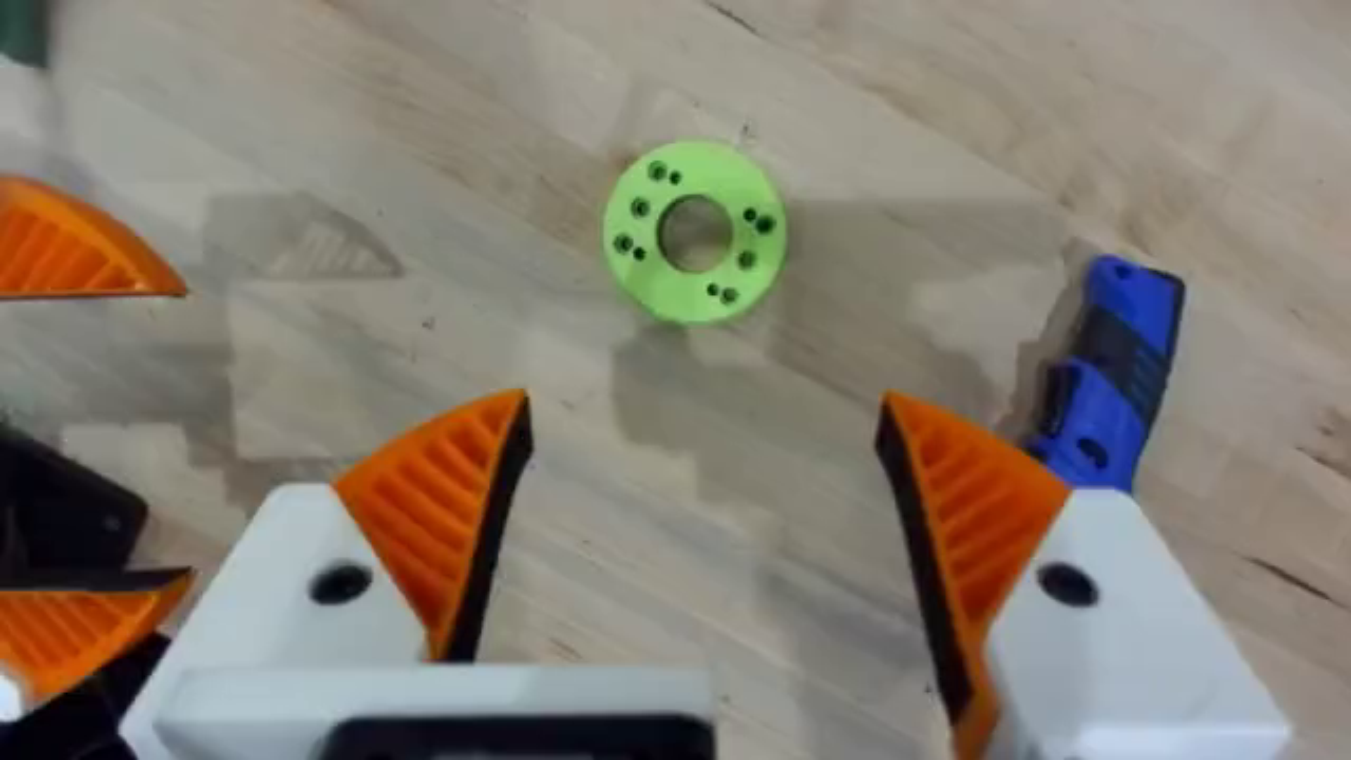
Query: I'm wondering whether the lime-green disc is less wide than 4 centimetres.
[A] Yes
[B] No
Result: [B]
